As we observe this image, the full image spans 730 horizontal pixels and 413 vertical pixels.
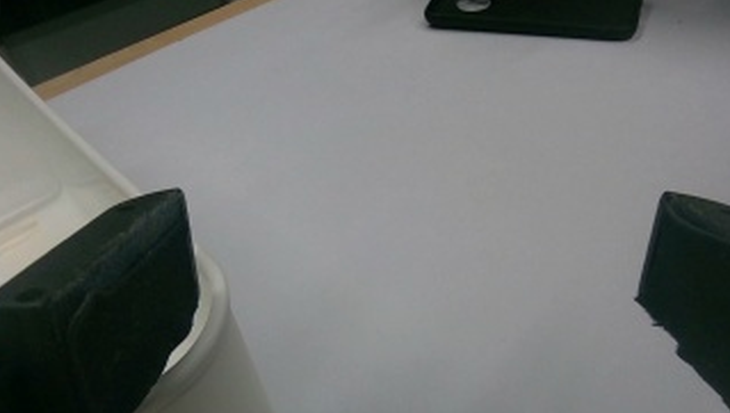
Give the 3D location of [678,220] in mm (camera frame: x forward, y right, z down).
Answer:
(78, 51, 2)

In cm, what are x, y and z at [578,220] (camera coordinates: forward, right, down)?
(23.5, 10.3, 0.7)

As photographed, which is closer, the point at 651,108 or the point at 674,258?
the point at 674,258

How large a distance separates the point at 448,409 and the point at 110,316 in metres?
0.14

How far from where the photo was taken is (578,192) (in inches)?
9.85

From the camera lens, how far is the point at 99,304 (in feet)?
0.22

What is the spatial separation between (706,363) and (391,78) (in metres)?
0.32

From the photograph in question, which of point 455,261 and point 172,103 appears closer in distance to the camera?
point 455,261

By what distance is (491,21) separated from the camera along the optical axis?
1.333 ft

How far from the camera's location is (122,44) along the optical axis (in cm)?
170.8

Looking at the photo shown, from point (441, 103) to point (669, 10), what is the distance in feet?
0.75

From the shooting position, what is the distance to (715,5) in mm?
397

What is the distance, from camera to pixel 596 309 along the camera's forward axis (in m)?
0.20

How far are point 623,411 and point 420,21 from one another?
0.37 m

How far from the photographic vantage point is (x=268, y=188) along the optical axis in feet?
0.94

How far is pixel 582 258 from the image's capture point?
217 millimetres

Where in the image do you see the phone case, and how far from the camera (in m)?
[539, 3], 0.420 m

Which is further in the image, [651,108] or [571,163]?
[651,108]

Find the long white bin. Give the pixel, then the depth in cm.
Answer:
(5, 188), 29.3 cm
